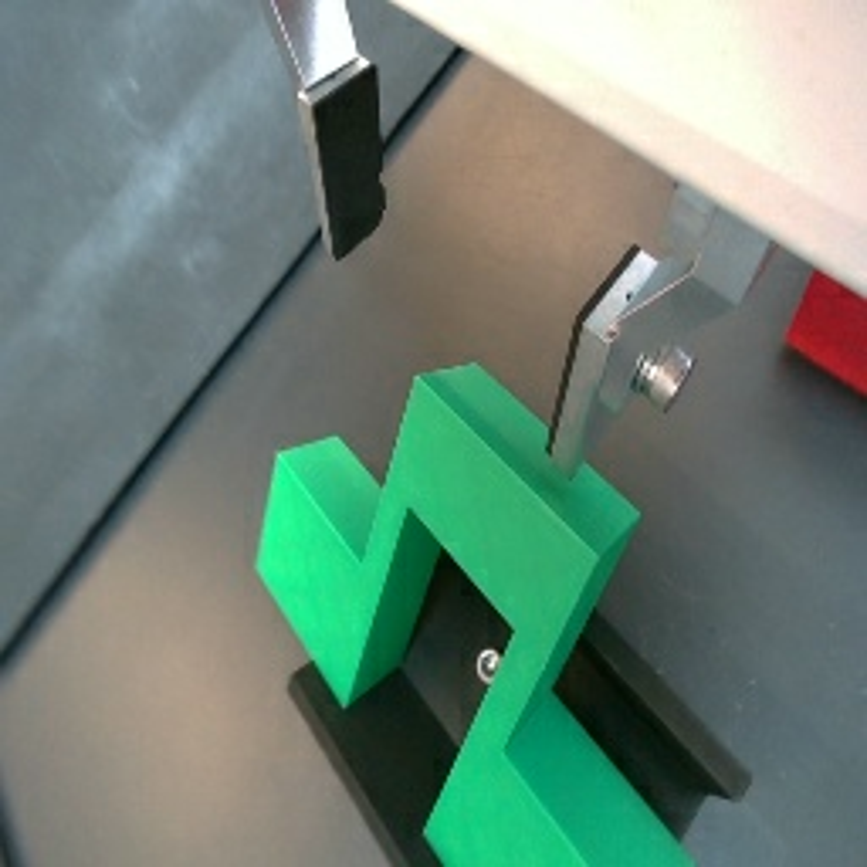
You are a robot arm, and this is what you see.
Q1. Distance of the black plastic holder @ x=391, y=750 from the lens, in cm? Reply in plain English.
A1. It's 18.5cm away.

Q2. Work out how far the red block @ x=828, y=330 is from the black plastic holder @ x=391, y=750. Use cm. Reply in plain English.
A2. Somewhere around 19.5cm.

